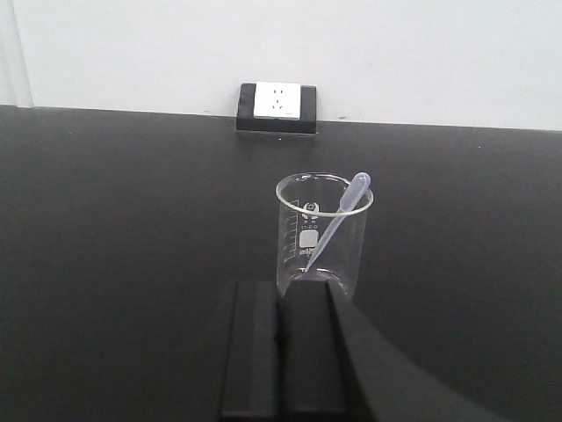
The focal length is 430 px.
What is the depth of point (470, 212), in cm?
52.8
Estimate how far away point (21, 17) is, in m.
0.800
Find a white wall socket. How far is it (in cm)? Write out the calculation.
Location: (276, 100)
Edges: (255, 99), (300, 102)
Size in pixels = √((300 - 255)² + (102 - 99)²) = 45 px
Real size ≈ 8.4 cm
Distance = focal length · real size / size in pixels = 430 · 8.4 / 45 = 80.3 cm
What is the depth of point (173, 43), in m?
0.811
